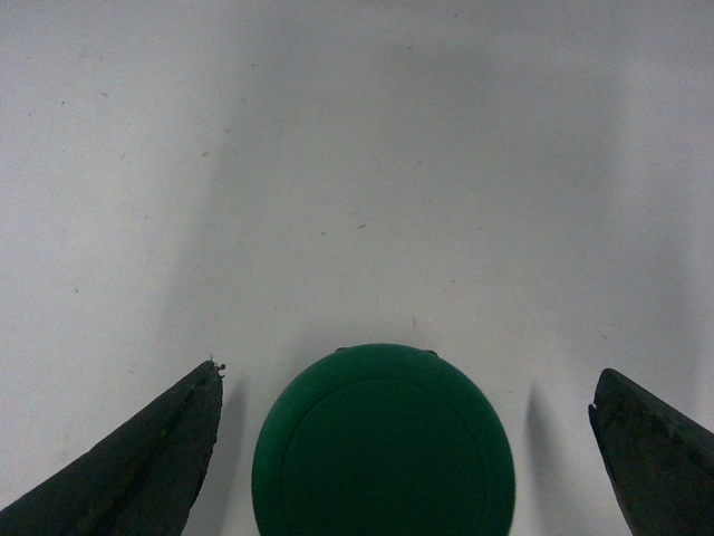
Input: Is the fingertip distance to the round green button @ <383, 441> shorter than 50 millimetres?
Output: Yes
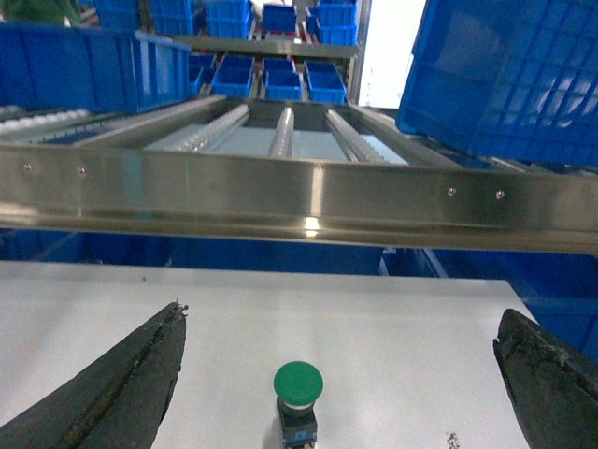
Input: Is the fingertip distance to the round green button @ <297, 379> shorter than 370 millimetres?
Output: Yes
